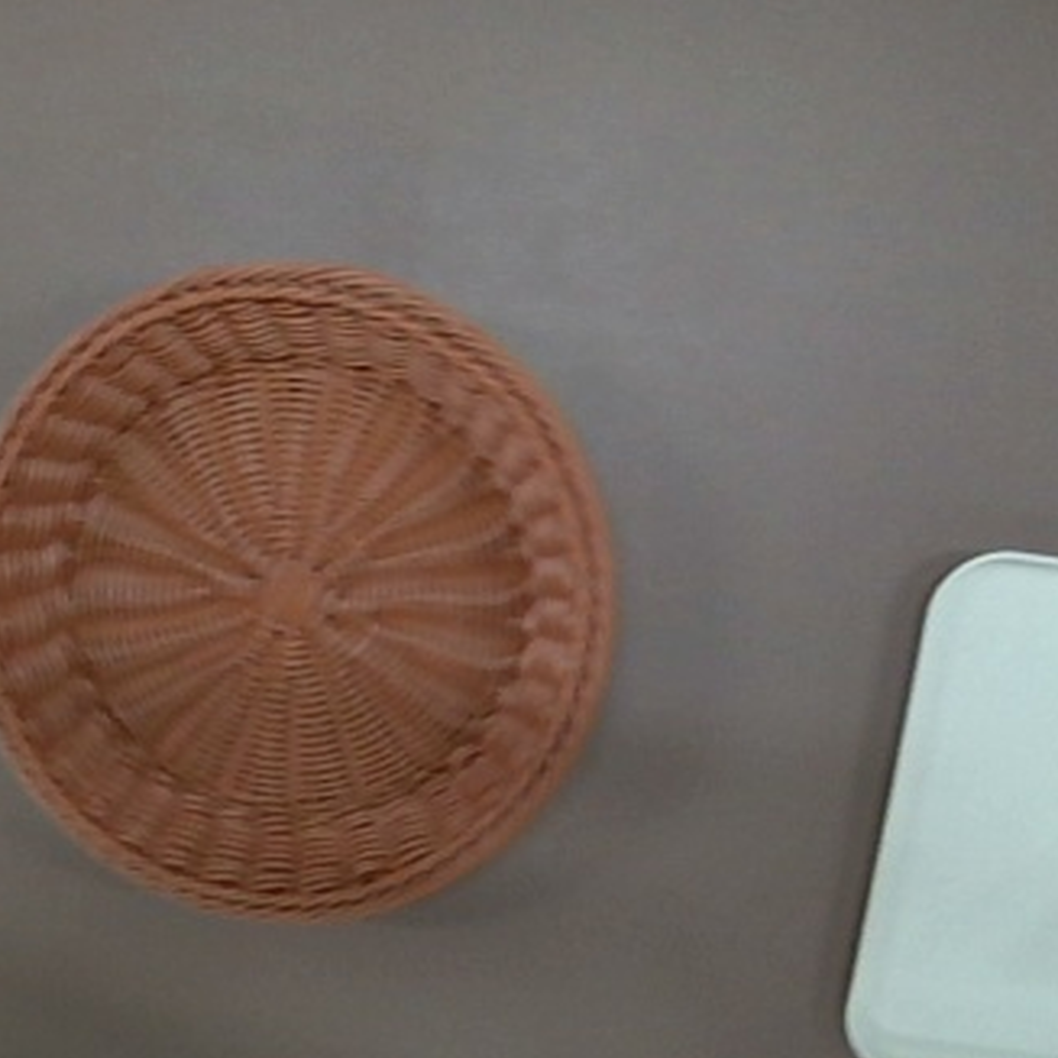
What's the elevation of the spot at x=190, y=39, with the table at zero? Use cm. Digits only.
0.0

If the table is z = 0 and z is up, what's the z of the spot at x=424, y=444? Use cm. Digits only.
1.6

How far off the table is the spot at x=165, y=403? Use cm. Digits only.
1.6

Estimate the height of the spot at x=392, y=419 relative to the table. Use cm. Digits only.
1.5

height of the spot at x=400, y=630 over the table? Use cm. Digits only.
1.5

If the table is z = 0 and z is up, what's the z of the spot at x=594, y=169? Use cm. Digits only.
0.0

